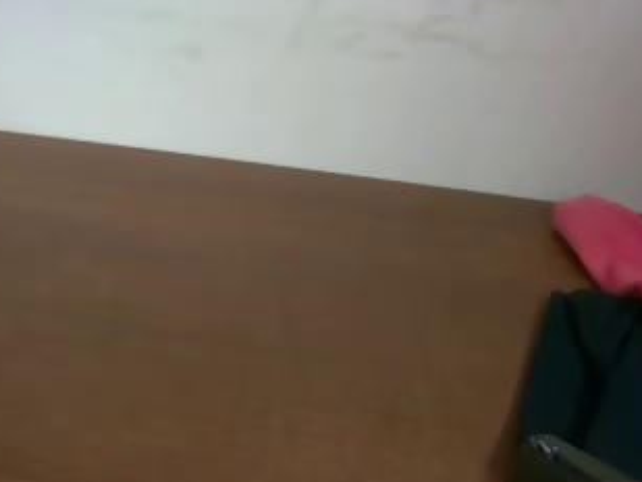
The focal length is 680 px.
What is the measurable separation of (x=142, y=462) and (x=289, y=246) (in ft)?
0.77

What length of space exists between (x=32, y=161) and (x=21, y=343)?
0.26 m

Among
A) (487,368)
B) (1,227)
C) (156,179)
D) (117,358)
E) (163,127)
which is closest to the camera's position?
(117,358)

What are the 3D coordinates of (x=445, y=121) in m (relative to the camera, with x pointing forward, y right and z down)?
(0.632, 0.108, -0.108)

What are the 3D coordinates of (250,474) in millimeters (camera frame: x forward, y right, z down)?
(317, -34, 109)

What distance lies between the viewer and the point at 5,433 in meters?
0.30

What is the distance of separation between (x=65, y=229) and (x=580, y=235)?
0.41 meters

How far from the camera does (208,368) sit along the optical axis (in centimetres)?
37.4

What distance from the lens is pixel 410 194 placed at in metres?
0.64

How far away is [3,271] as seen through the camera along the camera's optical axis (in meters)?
0.42

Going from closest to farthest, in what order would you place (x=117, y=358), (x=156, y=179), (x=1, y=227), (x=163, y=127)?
(x=117, y=358), (x=1, y=227), (x=156, y=179), (x=163, y=127)

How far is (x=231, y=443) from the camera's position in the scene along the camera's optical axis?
33.1cm

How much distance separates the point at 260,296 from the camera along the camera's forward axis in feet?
1.46

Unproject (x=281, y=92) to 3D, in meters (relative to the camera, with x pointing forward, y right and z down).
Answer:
(0.609, -0.037, -0.134)

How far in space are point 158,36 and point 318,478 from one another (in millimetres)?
412

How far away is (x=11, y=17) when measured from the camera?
22.02 inches

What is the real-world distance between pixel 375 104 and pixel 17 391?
0.41 m

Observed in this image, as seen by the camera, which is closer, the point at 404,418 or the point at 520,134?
the point at 404,418

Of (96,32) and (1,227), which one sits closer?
(1,227)

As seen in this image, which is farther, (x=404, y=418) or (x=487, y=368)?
(x=487, y=368)

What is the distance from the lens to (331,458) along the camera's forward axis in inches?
13.27

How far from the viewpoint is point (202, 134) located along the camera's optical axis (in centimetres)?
62.4

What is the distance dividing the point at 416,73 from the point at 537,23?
10.3 cm
